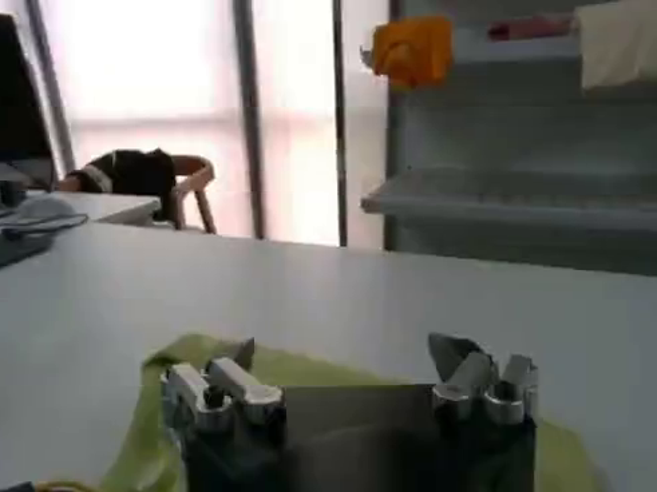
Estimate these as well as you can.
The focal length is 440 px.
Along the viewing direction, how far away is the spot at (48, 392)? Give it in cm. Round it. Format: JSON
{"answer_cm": 35}
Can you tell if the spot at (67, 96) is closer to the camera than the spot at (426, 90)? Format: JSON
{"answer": false}
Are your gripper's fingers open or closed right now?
My gripper is open, with its two fingers spread apart.
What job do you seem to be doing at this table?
I seem to be handling a piece of cloth on the table, perhaps to fold or move it.
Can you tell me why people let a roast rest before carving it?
Resting a roast helps the meat hold on to its juices when it is cut.
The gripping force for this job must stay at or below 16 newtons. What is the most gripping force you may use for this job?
I may use at most 16 newtons of gripping force.
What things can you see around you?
Table, cloths, chair, shelves, windows, part of a dark screen
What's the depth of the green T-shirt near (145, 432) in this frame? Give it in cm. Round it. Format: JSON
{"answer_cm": 29}
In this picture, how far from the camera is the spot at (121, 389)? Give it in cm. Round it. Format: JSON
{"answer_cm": 35}
